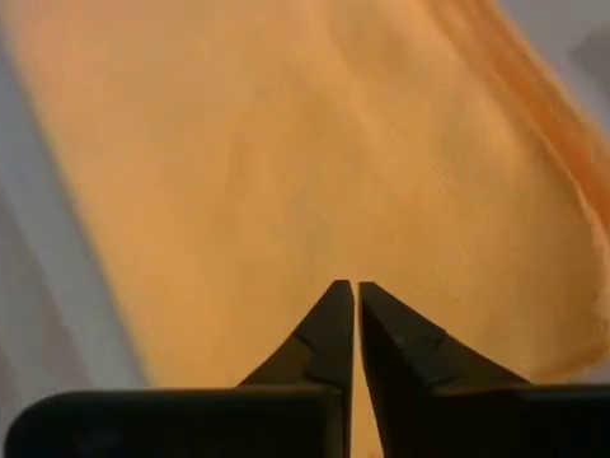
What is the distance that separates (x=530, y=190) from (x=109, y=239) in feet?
0.620

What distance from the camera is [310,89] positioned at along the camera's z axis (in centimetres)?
17.9

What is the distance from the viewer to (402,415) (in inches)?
2.82

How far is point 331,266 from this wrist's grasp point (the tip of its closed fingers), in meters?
0.060

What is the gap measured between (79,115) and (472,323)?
8.50 inches

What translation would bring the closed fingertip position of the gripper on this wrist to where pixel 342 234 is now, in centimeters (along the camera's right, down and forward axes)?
(0.0, -1.6, 6.0)

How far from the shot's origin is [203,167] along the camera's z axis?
0.193 metres

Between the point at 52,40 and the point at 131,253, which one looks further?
the point at 52,40

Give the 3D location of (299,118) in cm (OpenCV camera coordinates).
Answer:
(-0.2, -4.8, 18.0)

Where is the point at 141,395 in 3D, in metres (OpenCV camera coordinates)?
(-0.014, 0.014, 0.035)

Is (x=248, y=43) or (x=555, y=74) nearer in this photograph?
(x=555, y=74)

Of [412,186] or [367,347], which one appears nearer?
[367,347]

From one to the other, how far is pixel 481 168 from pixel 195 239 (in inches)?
4.94

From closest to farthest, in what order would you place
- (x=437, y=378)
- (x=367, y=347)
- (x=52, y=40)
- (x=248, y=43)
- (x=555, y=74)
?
1. (x=437, y=378)
2. (x=367, y=347)
3. (x=555, y=74)
4. (x=248, y=43)
5. (x=52, y=40)

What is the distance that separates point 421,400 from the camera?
0.063m

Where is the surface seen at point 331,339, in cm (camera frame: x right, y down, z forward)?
(0.5, 1.9, 7.2)

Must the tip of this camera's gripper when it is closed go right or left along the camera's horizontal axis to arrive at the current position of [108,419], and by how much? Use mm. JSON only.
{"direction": "left", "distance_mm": 32}

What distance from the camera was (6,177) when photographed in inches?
9.27

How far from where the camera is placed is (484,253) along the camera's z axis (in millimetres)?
149

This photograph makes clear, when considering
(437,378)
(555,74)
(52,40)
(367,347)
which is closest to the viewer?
(437,378)

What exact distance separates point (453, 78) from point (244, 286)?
0.396 ft

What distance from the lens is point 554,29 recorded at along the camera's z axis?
0.148 metres

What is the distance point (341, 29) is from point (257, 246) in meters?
0.100

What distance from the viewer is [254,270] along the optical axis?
0.180 meters

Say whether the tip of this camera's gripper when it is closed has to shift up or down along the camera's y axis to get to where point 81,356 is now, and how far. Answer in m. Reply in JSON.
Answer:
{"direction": "down", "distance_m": 0.044}

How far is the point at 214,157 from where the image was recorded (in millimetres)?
192

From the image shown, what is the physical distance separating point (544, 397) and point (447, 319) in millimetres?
121
